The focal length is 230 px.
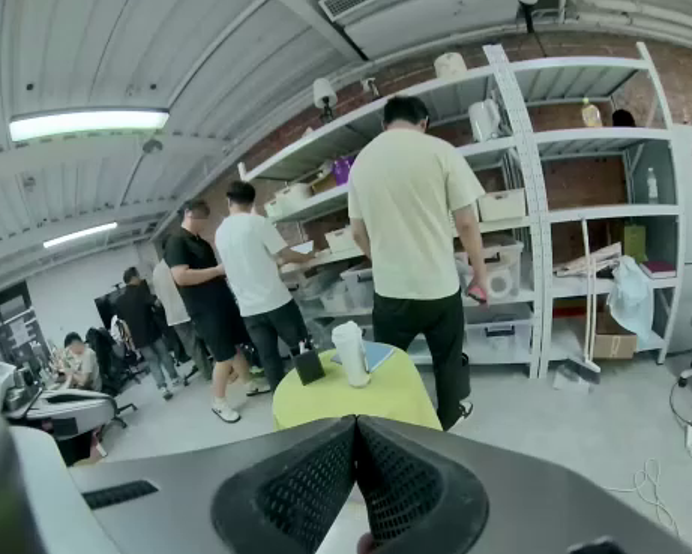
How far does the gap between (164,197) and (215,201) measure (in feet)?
4.75

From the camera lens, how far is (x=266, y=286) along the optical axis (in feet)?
4.67

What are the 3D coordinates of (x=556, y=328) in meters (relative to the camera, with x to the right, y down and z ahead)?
(1.565, 0.333, 1.281)

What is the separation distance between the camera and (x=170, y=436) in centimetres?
146.7

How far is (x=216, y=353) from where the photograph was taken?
59.98 inches

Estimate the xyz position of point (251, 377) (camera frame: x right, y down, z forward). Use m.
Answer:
(-0.907, 0.928, 1.939)

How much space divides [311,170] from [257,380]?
7.092 feet

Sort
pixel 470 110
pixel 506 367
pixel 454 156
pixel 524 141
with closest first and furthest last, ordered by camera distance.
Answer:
1. pixel 454 156
2. pixel 524 141
3. pixel 470 110
4. pixel 506 367

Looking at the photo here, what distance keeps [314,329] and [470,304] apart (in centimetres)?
134.4

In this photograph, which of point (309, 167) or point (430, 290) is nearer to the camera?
point (430, 290)

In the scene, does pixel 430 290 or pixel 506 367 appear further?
pixel 506 367

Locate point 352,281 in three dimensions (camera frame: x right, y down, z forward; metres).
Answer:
(0.042, 0.031, 1.628)

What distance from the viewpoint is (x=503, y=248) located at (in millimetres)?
1048

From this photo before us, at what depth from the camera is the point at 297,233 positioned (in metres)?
2.46

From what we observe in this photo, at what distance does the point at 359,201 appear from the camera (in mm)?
958

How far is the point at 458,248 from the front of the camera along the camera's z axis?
1.38 m

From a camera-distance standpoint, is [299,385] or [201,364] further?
[201,364]

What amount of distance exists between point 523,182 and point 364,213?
139.0 centimetres

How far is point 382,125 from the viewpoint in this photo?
60.79 inches

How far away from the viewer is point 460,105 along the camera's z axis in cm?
134.7

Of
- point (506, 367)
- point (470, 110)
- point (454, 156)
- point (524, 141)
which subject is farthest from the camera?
point (506, 367)

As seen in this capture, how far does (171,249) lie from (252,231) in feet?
2.00

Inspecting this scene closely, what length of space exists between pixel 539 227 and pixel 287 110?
2423mm
